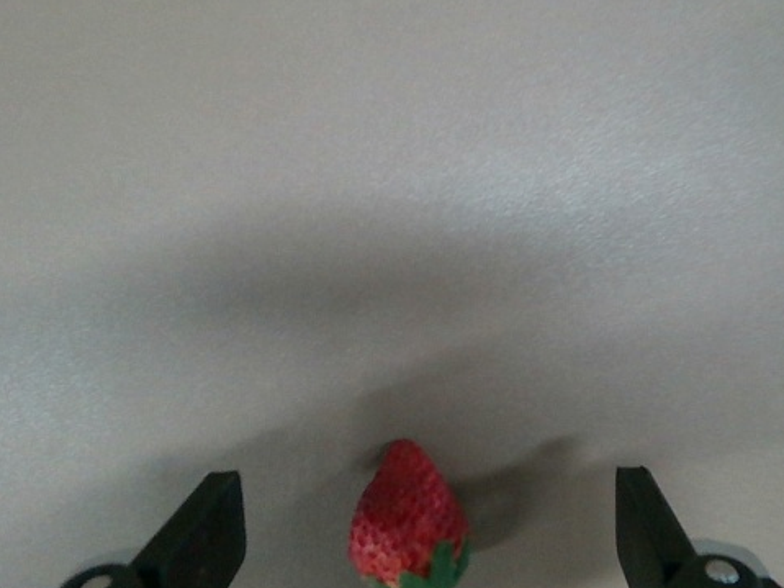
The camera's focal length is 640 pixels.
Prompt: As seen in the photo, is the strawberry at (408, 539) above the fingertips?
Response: no

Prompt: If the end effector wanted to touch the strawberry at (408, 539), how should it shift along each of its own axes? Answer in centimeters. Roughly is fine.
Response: left by 1 centimetre, then down by 1 centimetre, then back by 1 centimetre

